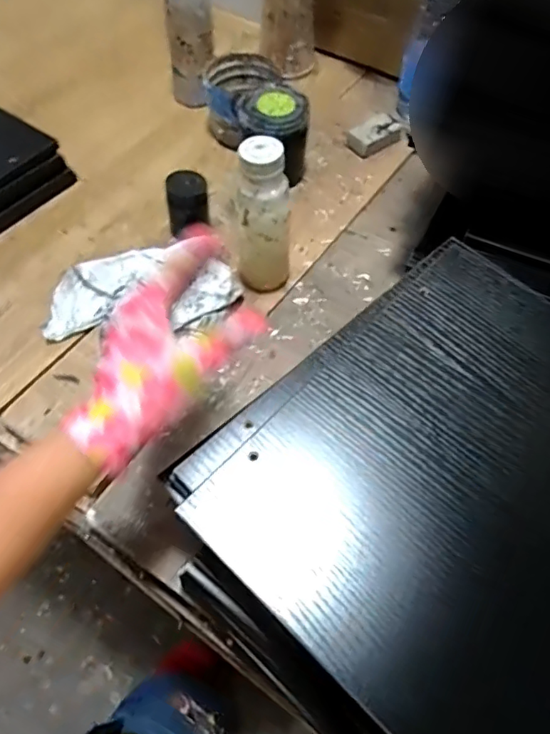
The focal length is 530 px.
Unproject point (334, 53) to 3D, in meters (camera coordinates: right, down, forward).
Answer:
(0.093, -0.488, 0.830)

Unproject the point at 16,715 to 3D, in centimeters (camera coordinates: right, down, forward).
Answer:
(-52.0, 70.1, 107.2)

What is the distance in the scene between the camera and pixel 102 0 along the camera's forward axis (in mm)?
894

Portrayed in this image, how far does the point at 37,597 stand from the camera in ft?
3.852

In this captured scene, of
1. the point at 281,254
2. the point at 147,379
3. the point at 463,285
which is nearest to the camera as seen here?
the point at 147,379

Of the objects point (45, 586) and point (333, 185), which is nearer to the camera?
point (333, 185)

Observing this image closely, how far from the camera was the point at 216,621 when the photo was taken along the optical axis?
423 millimetres

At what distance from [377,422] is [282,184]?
10.16 inches

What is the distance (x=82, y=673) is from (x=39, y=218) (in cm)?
94.8

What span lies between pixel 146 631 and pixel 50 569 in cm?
25.9

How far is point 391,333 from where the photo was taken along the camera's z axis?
0.402 meters

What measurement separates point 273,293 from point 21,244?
30.8cm

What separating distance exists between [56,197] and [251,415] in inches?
18.14

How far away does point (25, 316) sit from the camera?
58.6 centimetres

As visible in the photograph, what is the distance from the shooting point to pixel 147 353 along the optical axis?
32.2 cm

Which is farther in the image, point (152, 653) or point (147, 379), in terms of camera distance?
point (152, 653)

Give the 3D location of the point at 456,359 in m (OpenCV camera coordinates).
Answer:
(0.134, -0.006, 0.396)

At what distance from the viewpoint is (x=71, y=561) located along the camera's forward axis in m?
1.210

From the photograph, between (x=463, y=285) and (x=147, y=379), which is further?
(x=463, y=285)

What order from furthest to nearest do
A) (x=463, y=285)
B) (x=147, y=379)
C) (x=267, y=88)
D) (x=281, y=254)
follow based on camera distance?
1. (x=267, y=88)
2. (x=281, y=254)
3. (x=463, y=285)
4. (x=147, y=379)

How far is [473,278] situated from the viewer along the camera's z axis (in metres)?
0.432

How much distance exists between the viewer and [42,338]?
0.570 meters

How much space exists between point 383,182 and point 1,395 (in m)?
0.522
